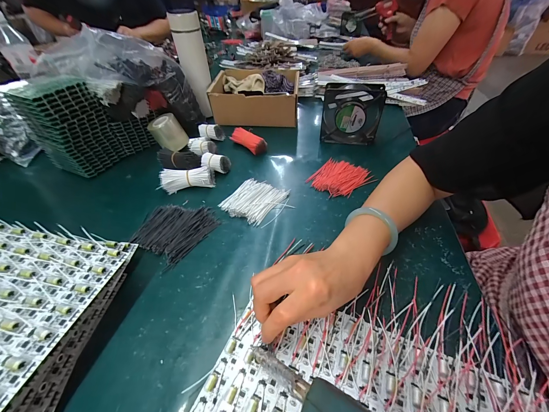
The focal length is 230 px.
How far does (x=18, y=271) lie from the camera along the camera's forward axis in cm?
25.3

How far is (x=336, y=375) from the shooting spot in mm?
231

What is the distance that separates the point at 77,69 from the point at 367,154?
1.921 ft

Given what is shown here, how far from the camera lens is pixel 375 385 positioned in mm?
225

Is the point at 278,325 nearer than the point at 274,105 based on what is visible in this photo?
Yes

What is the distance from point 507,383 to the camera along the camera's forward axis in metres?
0.222

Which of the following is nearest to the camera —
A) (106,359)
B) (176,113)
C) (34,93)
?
(106,359)

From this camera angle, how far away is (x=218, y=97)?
21.15 inches

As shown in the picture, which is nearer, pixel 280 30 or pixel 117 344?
pixel 117 344

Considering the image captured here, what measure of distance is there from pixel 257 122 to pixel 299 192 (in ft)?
0.873

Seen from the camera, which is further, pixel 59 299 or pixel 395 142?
pixel 395 142

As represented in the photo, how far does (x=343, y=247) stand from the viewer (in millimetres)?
275

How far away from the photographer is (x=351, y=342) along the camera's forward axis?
25.1 centimetres

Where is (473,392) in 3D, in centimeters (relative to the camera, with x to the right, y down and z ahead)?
(18.5, 17.3, 21.8)

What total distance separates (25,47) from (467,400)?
3.344ft

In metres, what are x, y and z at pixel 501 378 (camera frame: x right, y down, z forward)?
(0.218, 0.166, 0.225)

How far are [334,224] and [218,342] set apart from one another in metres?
0.228

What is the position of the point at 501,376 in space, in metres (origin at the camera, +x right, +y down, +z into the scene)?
(0.220, 0.165, 0.227)

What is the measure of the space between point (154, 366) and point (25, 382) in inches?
3.77

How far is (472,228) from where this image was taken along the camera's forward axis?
2.090ft

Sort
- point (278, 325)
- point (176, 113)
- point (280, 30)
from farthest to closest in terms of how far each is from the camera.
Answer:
point (280, 30)
point (176, 113)
point (278, 325)

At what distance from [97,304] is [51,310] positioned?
0.043m

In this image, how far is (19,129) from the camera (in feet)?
1.576
